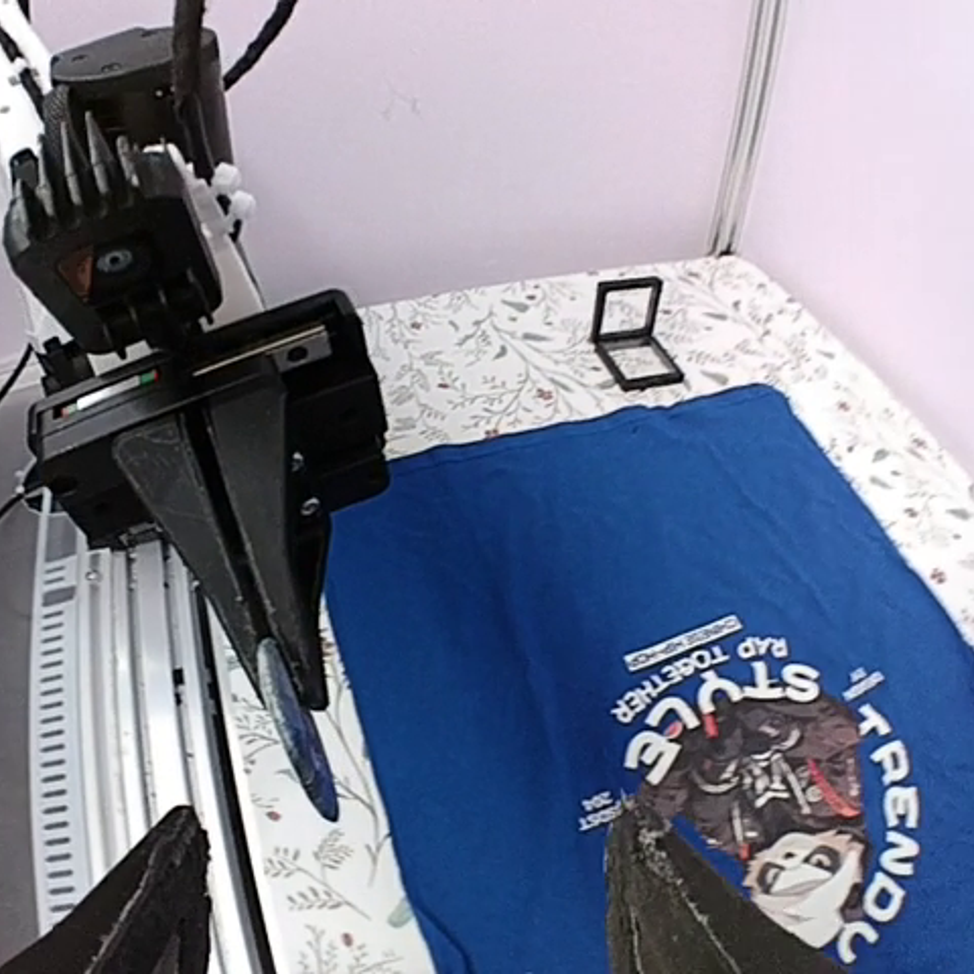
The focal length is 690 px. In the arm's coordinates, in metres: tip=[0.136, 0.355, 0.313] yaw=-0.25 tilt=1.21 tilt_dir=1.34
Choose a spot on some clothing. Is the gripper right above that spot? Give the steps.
Clothing: pixel (648, 603)
Spot straight below the gripper: (429, 967)
Offset right in the image ≈ 0.163 m
Offset up in the image ≈ 0.231 m
Image right, in the arm's axes = (cos(yaw), sin(yaw)) = (cos(-0.25), sin(-0.25)) = (0.969, -0.247)
Image up, in the arm's axes = (-sin(yaw), cos(yaw)) = (0.247, 0.969)
Move = offset right × image right + offset up × image up = 0.163 × (0.969, -0.247) + 0.231 × (0.247, 0.969) = (0.215, 0.184) m
Goal = tip + move = (0.136, 0.355) + (0.215, 0.184) = (0.351, 0.539) m
Distance to move = √(0.215² + 0.184²) = 0.283 m
Lined up (within 0.02 m)? 0.283 ≥ 0.02, so no
